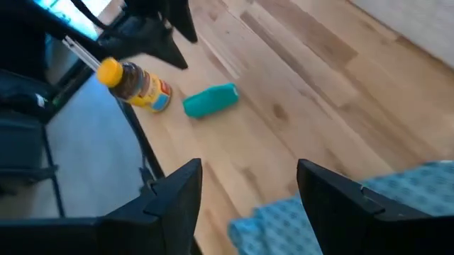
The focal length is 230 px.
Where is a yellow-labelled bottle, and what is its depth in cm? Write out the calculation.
Pixel: (136, 86)
Endpoints: (98, 67), (168, 101)
Span in pixels = √((168 − 98)² + (101 − 67)²) = 78 px
Real span ≈ 14.3 cm
Distance from the camera = focal length × real span / span in pixels = 230 × 14.3 / 78 = 42.2 cm
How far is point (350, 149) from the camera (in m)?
0.333
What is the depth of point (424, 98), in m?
0.310
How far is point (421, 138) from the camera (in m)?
0.301
